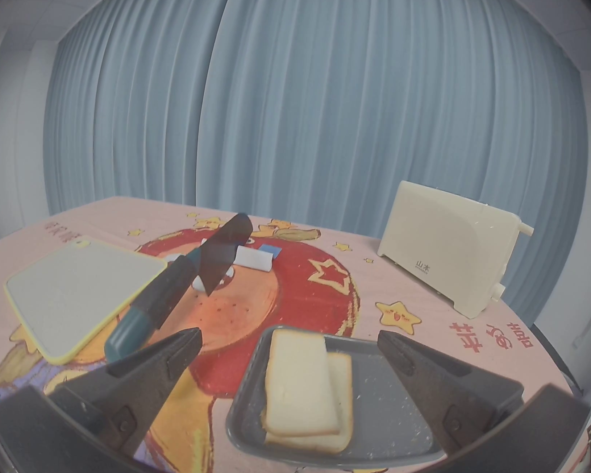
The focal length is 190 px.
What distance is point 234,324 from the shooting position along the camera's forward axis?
0.563 feet

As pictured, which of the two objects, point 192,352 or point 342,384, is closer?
point 192,352

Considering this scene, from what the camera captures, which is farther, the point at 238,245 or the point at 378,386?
the point at 238,245

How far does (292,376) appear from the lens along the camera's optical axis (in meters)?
0.110

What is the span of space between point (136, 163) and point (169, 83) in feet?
1.972

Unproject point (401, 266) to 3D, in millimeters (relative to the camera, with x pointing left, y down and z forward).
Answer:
(-210, 59, 343)

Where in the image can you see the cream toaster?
[452,256]

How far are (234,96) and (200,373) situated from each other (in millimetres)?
1122

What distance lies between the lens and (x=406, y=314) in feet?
0.705

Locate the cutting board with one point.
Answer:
(77, 291)

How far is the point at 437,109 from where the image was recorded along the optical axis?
699 millimetres

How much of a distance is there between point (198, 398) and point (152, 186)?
1.396 metres

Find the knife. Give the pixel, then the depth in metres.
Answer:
(161,298), 0.115 metres

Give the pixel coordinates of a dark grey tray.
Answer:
(393, 426)

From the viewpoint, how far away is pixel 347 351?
6.04 inches

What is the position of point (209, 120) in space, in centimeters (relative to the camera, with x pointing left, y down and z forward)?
(45.2, -62.0, 85.3)

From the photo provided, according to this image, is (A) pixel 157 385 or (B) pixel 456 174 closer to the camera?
(A) pixel 157 385

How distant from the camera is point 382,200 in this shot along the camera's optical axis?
2.964 ft

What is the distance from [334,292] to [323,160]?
77.9 cm

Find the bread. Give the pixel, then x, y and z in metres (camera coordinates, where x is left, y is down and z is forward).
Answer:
(303, 389), at (-0.005, 0.099, 0.101)

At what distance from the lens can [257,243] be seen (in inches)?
13.87

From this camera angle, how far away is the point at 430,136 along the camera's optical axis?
76.4 centimetres
